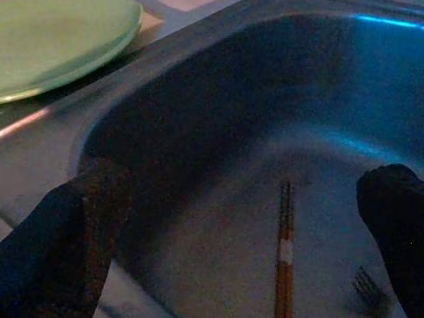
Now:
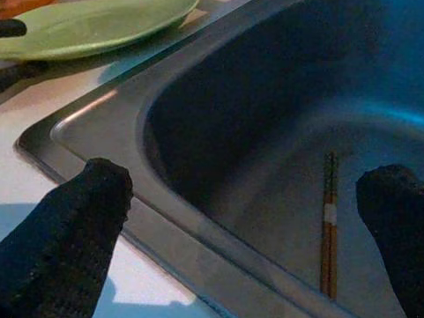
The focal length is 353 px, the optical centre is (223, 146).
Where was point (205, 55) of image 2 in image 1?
[160, 71]
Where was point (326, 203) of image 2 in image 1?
[282, 239]
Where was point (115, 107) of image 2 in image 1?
[44, 130]
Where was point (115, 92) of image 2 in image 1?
[44, 111]
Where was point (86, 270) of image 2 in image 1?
on the gripper
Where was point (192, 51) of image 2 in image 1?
[145, 65]
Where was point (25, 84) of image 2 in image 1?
out of view
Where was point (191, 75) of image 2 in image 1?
[142, 94]
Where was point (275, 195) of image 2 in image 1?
[227, 228]
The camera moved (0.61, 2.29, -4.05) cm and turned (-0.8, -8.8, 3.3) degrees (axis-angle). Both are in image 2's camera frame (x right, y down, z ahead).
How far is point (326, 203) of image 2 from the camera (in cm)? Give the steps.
In image 1: (282, 239)
Lens distortion: small
With the camera's turn undone = (282, 239) rotated by (0.8, 8.8, -3.3) degrees = (345, 232)
Shift in y = 232 - 203 = 29 px
Pixels from centre = 232 - 146 = 86 px
Depth = (focal length * move down - pixels from centre * move ahead) / shift = (353 * 2.29 - 86 * (-4.05)) / 29 = (808.37 - (-348.3)) / 29 = 1156.67 / 29 = 39.9 cm
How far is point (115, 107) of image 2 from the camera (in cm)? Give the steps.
In image 1: (44, 130)
Lens distortion: small
With the camera's turn undone = (44, 130) rotated by (0.8, 8.8, -3.3) degrees = (107, 134)
Shift in y = 134 - 107 = 27 px
Pixels from centre = 134 - 146 = -12 px
Depth = (focal length * move down - pixels from centre * move ahead) / shift = (353 * 2.29 - (-12) * (-4.05)) / 27 = (808.37 - 48.6) / 27 = 759.77 / 27 = 28.1 cm
